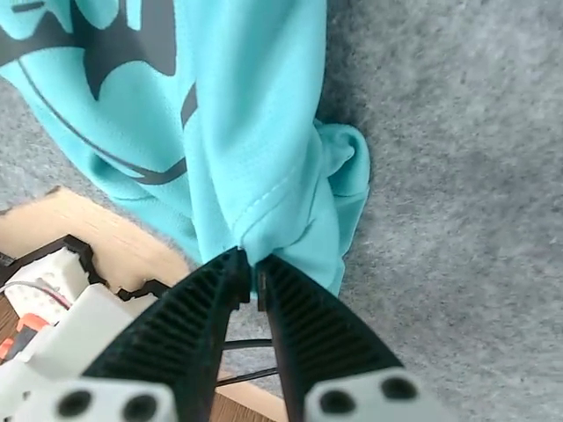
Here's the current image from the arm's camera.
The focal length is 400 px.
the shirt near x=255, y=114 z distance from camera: 4.7 inches
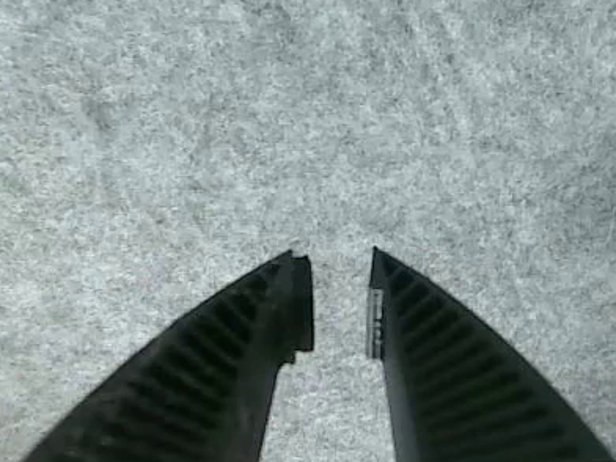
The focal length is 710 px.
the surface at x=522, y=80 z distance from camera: 7.2 inches
